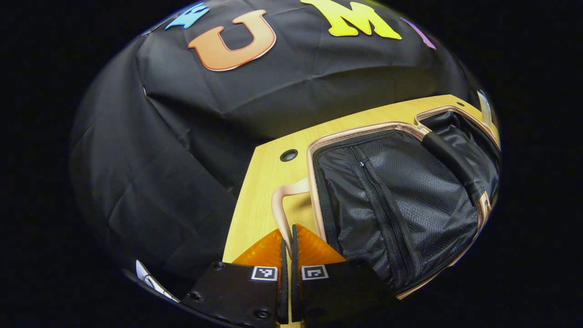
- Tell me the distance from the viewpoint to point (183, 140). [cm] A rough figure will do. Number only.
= 39
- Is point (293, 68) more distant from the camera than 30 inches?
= no
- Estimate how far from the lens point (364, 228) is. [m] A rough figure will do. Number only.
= 0.15
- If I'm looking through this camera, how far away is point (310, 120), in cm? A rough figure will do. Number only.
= 44
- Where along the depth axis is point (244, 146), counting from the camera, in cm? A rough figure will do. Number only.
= 49
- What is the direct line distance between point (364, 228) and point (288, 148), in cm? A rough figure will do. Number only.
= 32
